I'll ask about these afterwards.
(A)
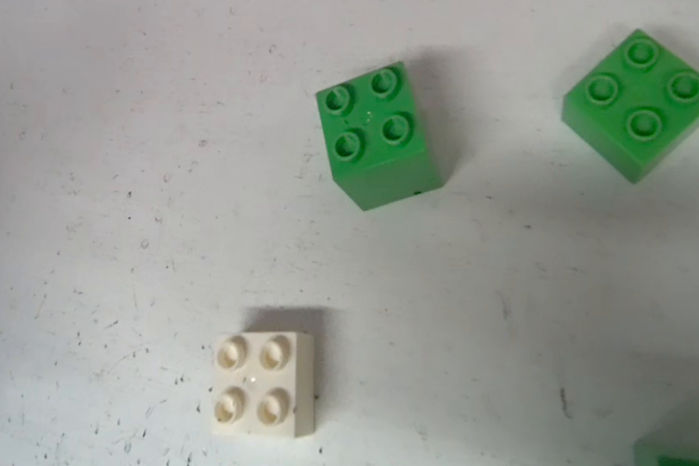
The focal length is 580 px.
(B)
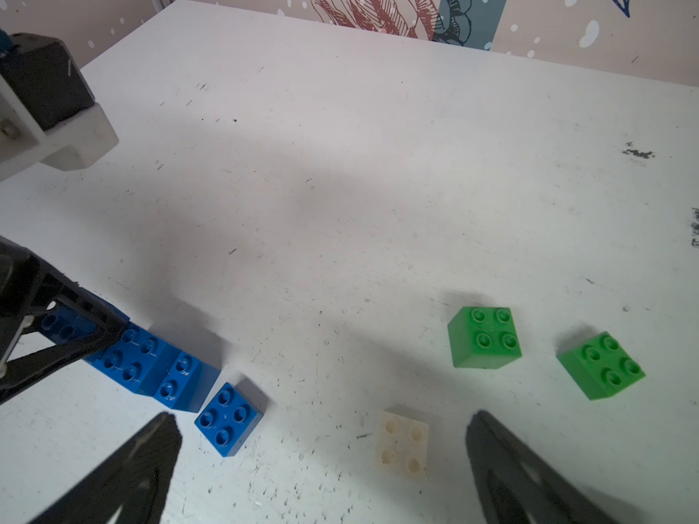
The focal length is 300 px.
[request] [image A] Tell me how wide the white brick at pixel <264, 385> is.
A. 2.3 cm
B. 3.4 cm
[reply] B. 3.4 cm
